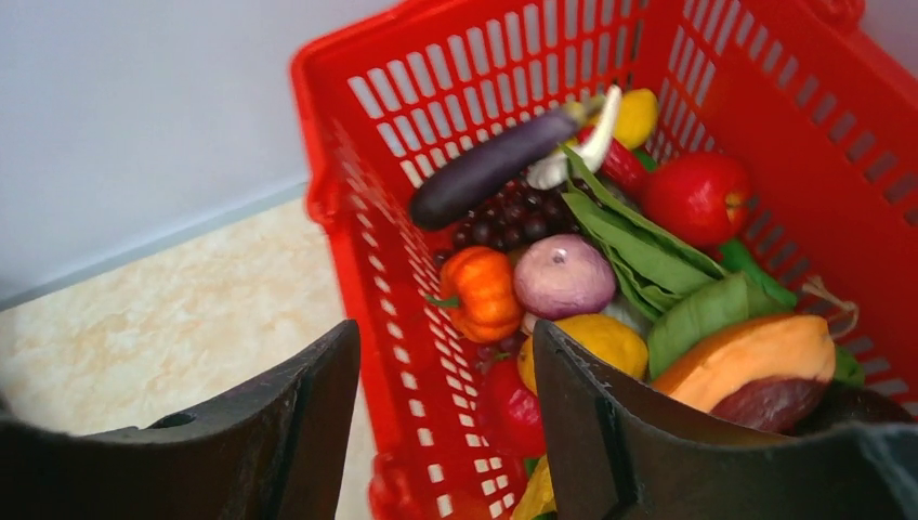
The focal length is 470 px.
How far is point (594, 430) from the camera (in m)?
0.084
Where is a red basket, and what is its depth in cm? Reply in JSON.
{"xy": [782, 92], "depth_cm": 30.0}
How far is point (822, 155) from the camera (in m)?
0.289
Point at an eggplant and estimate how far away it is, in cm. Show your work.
Location: (470, 179)
Endpoints: (411, 220), (579, 103)
Apparent span = √((579 − 411)² + (220 − 103)²) = 205 px
Real span ≈ 18.4 cm
Depth = focal length × real span / apparent span = 470 × 18.4 / 205 = 42.2 cm
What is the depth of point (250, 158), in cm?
55.8
